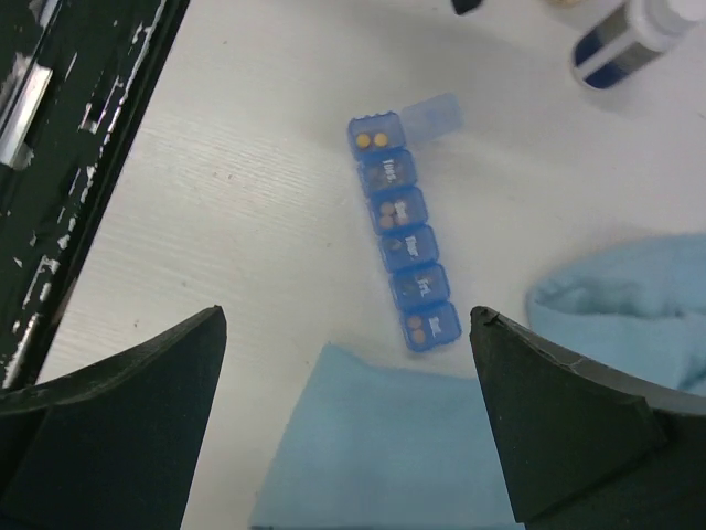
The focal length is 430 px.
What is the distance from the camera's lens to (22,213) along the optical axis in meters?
0.273

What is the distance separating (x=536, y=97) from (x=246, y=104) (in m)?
0.237

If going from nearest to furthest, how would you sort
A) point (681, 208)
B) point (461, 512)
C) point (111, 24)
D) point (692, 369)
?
point (461, 512)
point (111, 24)
point (692, 369)
point (681, 208)

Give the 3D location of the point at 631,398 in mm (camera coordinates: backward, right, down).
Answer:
(-73, 47, 22)

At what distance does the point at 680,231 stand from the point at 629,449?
39.8cm

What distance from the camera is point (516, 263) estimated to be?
1.116 feet

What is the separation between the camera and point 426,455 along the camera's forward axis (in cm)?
28.1

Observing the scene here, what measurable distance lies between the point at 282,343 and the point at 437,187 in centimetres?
16.5

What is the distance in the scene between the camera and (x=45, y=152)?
27.9 cm

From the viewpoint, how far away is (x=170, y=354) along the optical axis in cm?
10.5

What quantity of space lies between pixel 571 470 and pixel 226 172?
27.7cm

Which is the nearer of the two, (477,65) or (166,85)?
(166,85)

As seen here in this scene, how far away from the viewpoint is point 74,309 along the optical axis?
0.276 meters

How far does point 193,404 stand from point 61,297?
0.697 ft

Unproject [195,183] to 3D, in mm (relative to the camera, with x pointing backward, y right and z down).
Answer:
(-298, -109, -57)

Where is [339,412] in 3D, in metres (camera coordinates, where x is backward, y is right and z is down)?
(-0.275, -0.009, 0.093)

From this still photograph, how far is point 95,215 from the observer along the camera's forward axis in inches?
11.17

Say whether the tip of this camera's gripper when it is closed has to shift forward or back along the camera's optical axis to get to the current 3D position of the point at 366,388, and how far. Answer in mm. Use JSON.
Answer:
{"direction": "forward", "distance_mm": 131}

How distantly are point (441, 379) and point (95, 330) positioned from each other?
234 mm

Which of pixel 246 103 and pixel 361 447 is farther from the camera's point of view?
pixel 246 103

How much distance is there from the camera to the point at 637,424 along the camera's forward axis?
64 mm

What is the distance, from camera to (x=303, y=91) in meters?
0.320

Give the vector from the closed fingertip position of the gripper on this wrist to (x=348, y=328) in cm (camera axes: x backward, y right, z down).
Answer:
(-15.9, -0.2, 2.7)

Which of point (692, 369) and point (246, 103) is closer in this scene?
point (246, 103)

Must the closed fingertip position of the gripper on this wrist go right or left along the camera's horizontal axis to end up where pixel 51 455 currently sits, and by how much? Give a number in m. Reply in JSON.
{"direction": "left", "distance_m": 0.043}

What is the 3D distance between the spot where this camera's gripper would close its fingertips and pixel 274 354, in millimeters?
163

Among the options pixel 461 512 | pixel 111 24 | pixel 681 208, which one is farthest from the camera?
pixel 681 208
